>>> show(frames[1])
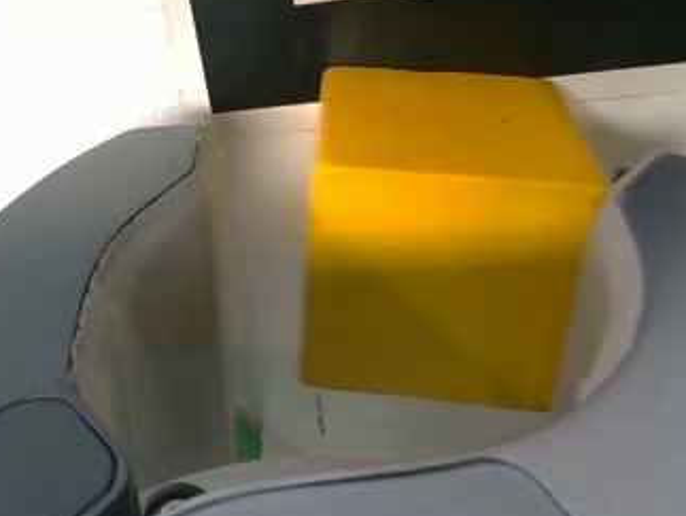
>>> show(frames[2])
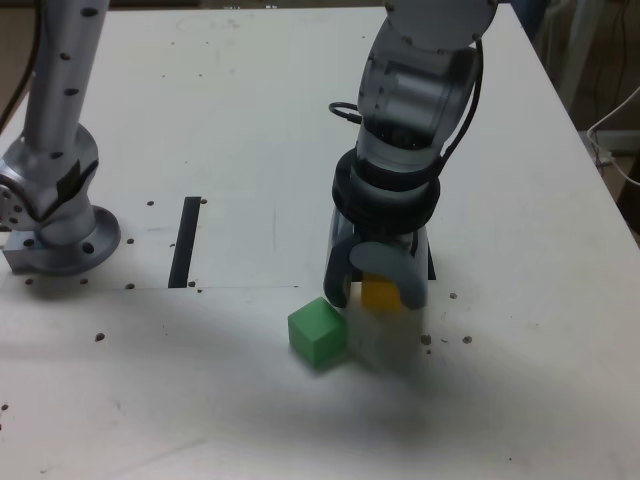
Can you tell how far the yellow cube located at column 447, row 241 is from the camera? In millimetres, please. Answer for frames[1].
Roughly 112 millimeters.

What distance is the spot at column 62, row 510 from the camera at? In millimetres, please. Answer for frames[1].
Around 64 millimeters.

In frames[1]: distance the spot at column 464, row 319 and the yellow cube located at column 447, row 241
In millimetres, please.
approx 12 millimeters

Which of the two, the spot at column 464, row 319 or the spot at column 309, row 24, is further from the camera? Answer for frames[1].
I think the spot at column 309, row 24.

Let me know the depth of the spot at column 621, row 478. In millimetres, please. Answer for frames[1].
About 65 millimeters.

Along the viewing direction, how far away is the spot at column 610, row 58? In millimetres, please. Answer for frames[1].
It's 146 millimeters away.

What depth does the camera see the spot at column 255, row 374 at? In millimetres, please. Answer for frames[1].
It's 186 millimeters away.

